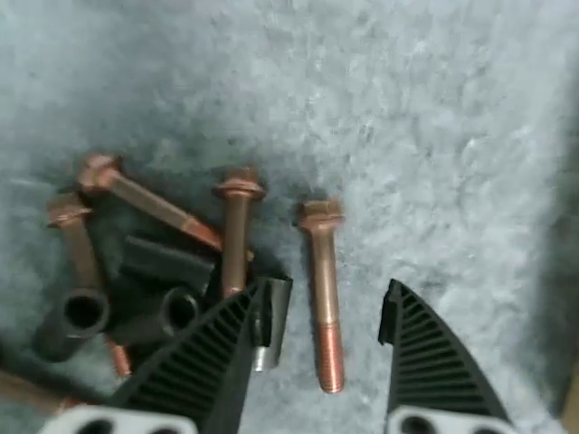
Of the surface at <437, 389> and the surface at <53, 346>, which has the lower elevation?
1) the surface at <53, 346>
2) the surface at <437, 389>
1)

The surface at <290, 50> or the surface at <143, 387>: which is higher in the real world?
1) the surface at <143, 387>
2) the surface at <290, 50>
1)

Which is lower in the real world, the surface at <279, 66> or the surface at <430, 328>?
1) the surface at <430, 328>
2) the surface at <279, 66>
2)

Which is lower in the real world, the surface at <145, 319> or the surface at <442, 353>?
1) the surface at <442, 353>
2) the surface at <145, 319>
2)

